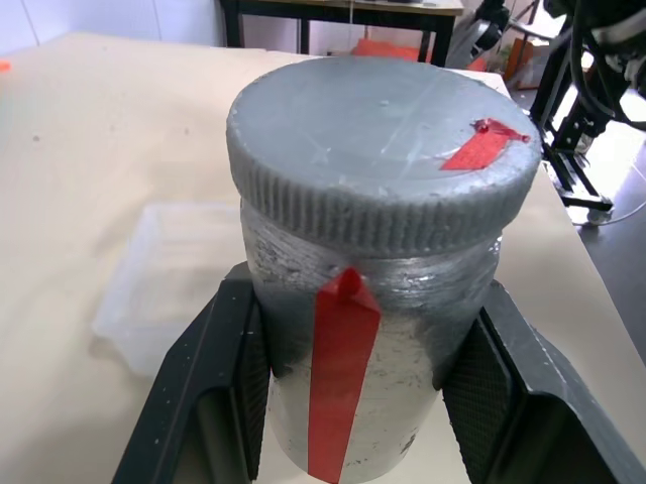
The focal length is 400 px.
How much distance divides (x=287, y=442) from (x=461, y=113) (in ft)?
0.26

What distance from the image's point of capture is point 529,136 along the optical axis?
0.06 m

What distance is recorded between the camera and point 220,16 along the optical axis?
3.283ft

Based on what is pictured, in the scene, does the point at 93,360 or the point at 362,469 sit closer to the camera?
the point at 362,469

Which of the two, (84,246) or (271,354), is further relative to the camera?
(84,246)

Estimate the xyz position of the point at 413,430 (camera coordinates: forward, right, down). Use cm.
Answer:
(8.8, 2.0, 4.1)

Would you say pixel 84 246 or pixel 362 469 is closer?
pixel 362 469

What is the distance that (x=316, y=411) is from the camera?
7.7cm

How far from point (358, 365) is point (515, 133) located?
0.145 ft

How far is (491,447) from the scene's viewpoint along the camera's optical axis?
6.4cm

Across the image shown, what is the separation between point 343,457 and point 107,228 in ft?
0.93

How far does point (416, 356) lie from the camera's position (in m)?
0.07

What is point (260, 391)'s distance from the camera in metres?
0.07

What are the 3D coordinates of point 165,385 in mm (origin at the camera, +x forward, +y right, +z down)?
(61, -24, 22)

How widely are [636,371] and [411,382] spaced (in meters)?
0.23

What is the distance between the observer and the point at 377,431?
0.08 meters

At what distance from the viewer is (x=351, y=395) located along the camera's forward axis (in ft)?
0.23
